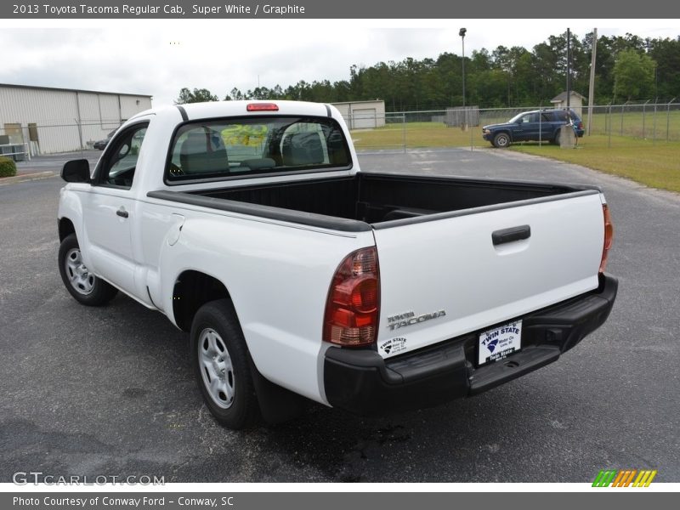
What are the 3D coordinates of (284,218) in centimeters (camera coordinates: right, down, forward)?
(-26, -17, 288)

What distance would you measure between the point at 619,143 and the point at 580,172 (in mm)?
13928

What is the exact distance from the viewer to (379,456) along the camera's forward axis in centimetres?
327

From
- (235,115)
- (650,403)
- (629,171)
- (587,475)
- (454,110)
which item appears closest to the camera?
(587,475)

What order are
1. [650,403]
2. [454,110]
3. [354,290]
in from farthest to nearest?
1. [454,110]
2. [650,403]
3. [354,290]

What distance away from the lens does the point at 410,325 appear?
2.74 metres

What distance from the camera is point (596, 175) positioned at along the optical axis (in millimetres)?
16344

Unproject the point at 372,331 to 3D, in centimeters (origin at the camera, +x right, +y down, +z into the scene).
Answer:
(14, 33, 265)

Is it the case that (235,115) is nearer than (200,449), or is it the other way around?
(200,449)

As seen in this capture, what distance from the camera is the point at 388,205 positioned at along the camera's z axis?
5.14 metres

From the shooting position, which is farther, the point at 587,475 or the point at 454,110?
the point at 454,110

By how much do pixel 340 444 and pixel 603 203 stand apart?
2057 mm

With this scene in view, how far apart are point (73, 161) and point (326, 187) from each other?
2.17 meters

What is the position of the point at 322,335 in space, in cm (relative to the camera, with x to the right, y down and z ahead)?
(-8, 36, 269)

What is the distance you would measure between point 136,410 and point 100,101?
5278 centimetres

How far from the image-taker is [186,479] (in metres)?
3.07

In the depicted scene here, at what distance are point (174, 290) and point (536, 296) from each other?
7.09ft

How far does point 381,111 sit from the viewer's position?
73.6 meters

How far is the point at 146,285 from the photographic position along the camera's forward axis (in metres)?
4.24

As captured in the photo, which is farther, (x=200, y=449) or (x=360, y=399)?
(x=200, y=449)

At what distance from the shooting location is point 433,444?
11.1 feet

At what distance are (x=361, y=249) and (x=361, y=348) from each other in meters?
0.45

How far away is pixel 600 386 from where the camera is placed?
4.01 metres
